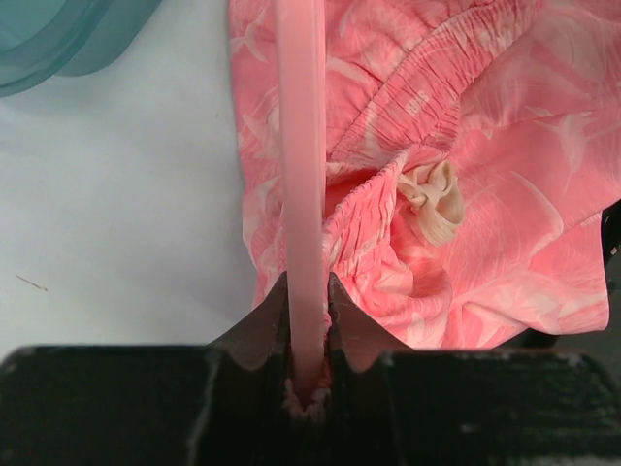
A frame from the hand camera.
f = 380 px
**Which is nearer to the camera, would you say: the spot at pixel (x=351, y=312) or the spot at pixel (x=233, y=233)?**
spot at pixel (x=351, y=312)

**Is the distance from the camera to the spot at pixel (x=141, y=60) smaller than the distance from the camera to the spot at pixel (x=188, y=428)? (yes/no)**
no

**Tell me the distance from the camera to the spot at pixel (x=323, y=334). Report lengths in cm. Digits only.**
8.8

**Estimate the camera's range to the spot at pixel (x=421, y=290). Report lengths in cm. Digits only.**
23.1

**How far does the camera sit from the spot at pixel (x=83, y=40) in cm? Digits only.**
18.1

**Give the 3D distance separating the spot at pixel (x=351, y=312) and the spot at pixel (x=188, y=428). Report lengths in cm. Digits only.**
7.0

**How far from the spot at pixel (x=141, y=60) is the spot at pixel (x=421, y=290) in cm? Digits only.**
23.9

